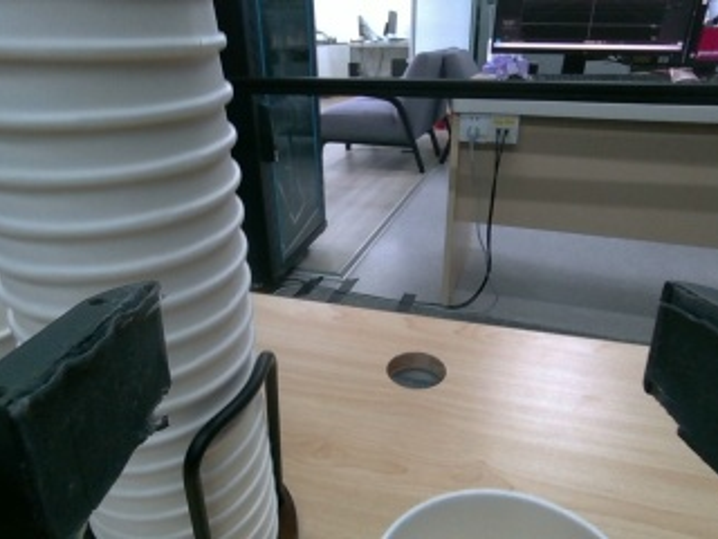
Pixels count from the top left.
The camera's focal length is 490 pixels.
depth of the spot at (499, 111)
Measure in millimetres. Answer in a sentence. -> The estimated depth of the spot at (499, 111) from the camera is 1410 millimetres.
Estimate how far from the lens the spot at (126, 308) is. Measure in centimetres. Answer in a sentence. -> In camera coordinates, the spot at (126, 308) has a depth of 7.0 centimetres.
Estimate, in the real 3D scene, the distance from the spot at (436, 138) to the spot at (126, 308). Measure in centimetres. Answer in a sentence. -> The distance of the spot at (436, 138) from the spot at (126, 308) is about 398.1 centimetres.
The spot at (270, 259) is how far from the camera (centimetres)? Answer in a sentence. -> The depth of the spot at (270, 259) is 178.4 centimetres.
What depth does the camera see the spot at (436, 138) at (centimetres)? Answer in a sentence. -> The spot at (436, 138) lies at roughly 385.6 centimetres from the camera.
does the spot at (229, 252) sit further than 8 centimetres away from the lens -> Yep.
